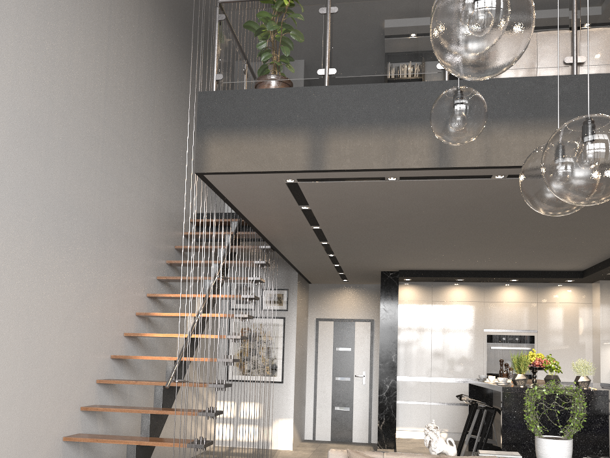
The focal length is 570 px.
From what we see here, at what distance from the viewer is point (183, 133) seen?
7.31 metres

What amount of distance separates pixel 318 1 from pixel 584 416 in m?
5.93

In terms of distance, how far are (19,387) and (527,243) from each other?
502cm

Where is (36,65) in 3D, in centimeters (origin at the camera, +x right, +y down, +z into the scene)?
(-196, -117, 438)

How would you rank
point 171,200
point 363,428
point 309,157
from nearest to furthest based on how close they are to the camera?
point 309,157 < point 171,200 < point 363,428

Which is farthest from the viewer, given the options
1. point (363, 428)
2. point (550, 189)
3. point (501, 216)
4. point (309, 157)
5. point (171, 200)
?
point (363, 428)

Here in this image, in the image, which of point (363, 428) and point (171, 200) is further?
point (363, 428)

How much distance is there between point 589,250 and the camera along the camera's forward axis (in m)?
6.36

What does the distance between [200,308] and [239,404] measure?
4.46 metres

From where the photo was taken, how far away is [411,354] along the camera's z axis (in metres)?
8.20

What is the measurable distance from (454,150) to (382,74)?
30.2 inches

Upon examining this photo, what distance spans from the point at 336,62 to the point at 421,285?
483 cm

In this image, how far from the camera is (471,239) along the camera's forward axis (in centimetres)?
600

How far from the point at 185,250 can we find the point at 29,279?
2964mm

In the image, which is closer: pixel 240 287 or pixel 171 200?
pixel 171 200

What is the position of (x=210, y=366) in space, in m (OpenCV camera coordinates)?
(-1.38, 1.98, 8.06)

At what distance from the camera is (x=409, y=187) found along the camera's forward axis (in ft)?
14.3

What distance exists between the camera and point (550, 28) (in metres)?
4.10

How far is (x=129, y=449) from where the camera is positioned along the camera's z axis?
13.9 ft

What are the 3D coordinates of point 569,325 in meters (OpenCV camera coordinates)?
(3.75, 1.36, 7.98)

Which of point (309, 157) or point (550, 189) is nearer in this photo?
point (550, 189)

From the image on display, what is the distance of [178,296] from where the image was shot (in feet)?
19.6

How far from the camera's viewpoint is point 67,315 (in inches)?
179
